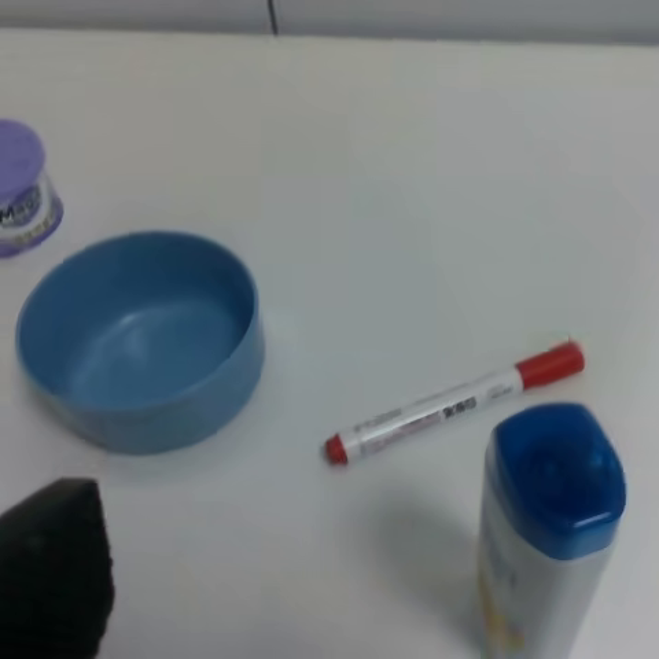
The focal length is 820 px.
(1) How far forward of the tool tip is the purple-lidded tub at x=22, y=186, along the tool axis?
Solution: approx. 356 mm
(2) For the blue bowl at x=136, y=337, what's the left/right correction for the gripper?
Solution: left: 161 mm
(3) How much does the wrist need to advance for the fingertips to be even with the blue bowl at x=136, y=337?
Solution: approx. 310 mm
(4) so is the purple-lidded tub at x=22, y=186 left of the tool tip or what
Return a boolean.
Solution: true
